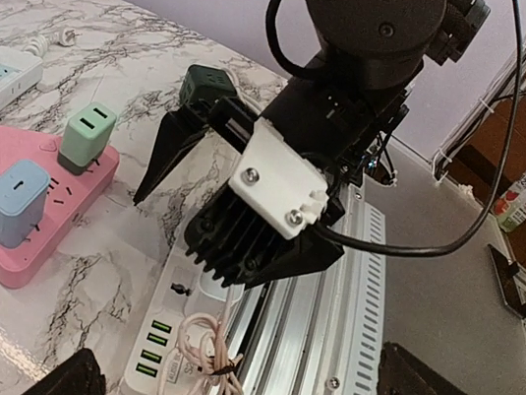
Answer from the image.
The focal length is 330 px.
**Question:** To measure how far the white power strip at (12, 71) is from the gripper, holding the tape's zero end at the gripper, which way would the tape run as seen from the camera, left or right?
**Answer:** left

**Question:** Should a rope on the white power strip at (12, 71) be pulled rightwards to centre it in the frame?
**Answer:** yes

